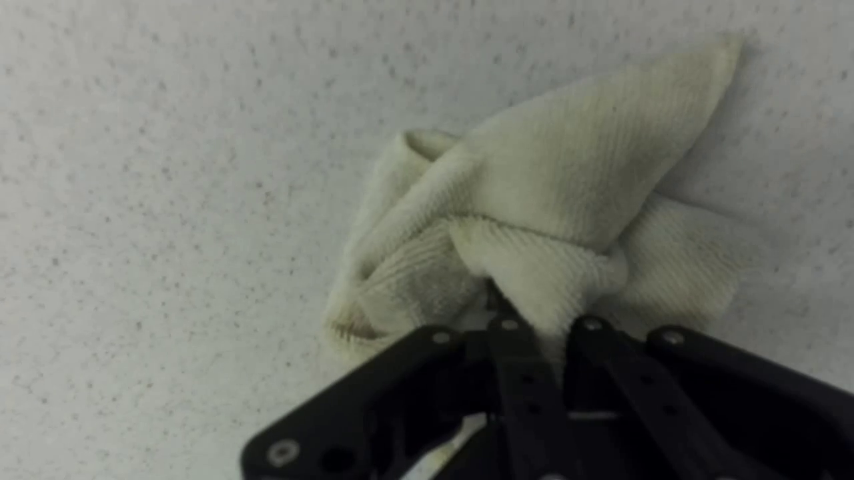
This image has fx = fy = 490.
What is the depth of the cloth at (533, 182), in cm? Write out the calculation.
True size ≈ 6.6 cm
Endpoints: (515, 106), (568, 325)
Size in pixels = √((568 - 515)² + (325 - 106)²) = 225 px
Depth = focal length × true size / size in pixels = 490 × 6.6 / 225 = 14.4 cm
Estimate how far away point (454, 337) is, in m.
0.12
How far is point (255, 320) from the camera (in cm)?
18.2
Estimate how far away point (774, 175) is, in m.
0.17
